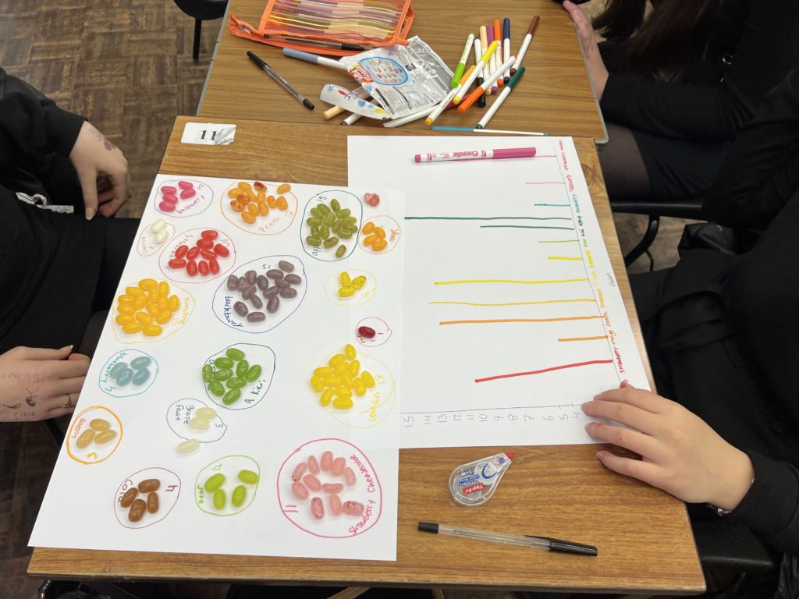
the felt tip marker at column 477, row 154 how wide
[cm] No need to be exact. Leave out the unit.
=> 1
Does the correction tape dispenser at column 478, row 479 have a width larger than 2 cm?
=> Yes.
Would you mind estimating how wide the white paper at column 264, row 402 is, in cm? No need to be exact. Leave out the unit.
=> 31
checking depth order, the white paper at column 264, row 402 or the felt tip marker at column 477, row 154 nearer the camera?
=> white paper
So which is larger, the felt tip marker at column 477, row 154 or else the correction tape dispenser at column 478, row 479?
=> felt tip marker
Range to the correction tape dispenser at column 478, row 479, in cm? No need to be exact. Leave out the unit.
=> 58
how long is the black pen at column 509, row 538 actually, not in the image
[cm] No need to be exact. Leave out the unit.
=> 15
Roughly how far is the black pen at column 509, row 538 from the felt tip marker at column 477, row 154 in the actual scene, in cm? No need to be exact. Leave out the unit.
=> 46
